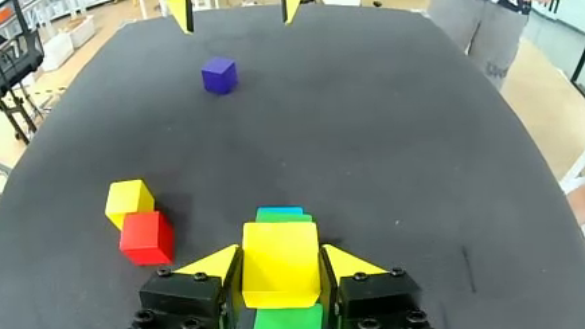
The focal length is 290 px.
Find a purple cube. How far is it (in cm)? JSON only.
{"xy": [221, 71], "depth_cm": 30.6}
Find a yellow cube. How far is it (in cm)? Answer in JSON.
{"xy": [131, 196], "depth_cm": 19.0}
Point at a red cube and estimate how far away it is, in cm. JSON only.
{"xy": [145, 232], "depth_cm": 17.1}
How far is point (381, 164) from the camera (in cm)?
25.0
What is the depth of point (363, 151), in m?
0.26
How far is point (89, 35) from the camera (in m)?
2.35
